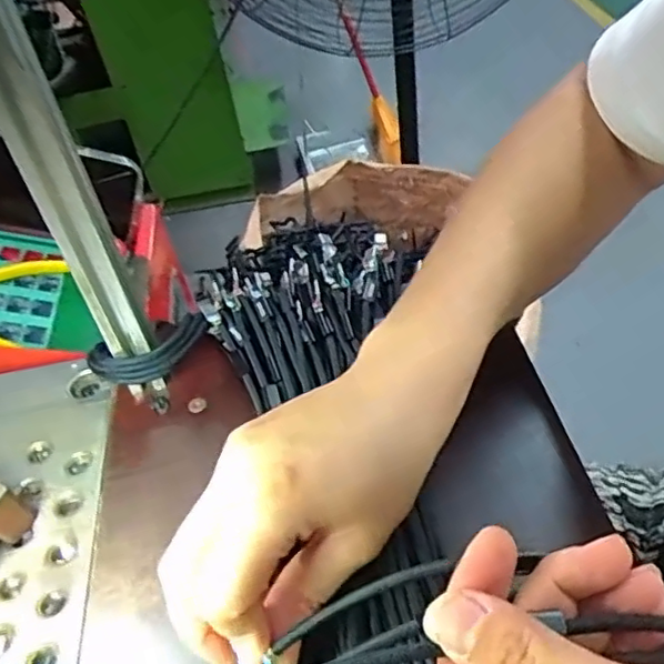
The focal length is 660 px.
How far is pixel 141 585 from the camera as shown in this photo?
29.1 centimetres

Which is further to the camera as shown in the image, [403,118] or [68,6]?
[68,6]

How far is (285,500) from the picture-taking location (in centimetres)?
21.6

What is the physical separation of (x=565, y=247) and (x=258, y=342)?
171mm

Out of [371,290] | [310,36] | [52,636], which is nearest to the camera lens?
[52,636]

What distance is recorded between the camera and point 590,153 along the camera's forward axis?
0.32 metres

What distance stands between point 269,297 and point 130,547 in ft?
0.53

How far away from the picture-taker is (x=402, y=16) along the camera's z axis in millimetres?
1125

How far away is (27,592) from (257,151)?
6.739 ft

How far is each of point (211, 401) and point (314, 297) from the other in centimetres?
8.6

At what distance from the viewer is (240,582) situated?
21.1cm

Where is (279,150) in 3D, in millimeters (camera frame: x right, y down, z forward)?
(-184, -632, 2290)

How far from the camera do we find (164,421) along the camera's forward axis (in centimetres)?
35.8

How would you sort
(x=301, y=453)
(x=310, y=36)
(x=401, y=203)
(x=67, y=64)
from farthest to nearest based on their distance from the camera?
(x=67, y=64), (x=310, y=36), (x=401, y=203), (x=301, y=453)

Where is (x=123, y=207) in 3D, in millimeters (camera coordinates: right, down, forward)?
(-183, -110, 579)

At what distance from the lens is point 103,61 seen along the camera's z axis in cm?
200.9

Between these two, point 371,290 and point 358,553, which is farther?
point 371,290

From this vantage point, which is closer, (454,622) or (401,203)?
(454,622)

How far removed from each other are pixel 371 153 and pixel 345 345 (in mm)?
2183

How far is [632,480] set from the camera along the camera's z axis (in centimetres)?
48.5

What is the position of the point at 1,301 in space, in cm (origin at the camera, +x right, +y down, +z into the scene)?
(-24.9, -2.3, 49.6)

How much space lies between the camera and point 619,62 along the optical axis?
0.985 feet

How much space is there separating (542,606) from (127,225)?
507mm
